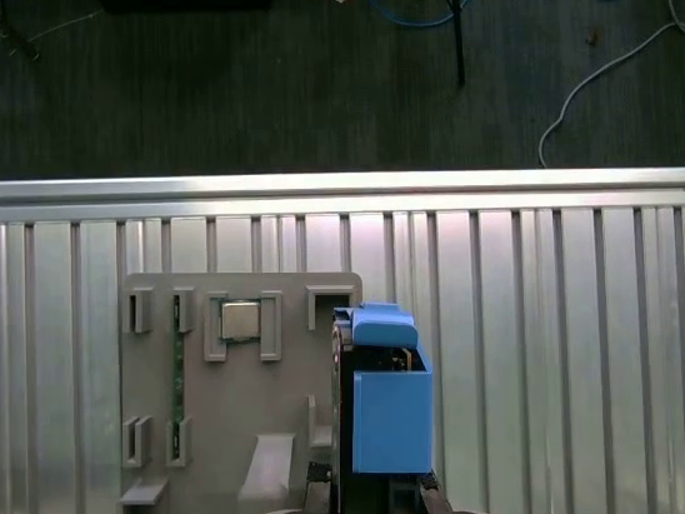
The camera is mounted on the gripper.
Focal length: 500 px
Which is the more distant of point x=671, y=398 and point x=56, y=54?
point x=56, y=54
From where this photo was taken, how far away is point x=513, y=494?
around 43.9 cm
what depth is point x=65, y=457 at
around 41.8 cm
